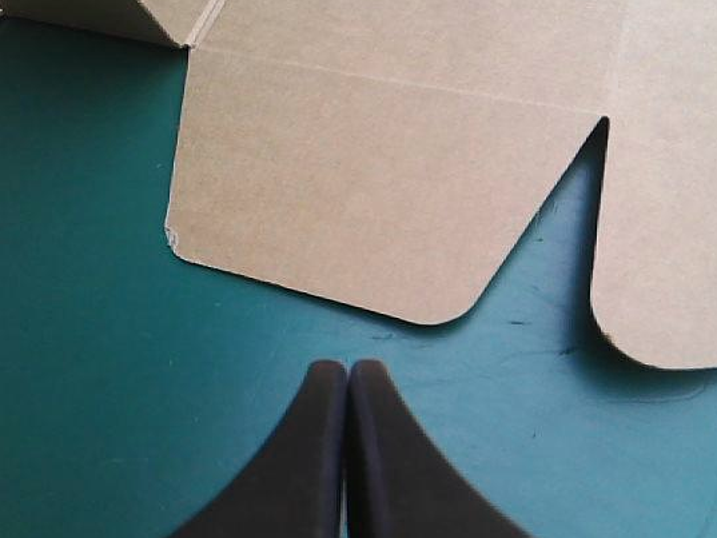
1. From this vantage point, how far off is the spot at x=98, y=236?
256 millimeters
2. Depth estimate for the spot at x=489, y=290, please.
241 millimeters
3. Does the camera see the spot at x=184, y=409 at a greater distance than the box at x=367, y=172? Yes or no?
no
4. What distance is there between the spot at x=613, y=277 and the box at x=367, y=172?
99 millimeters
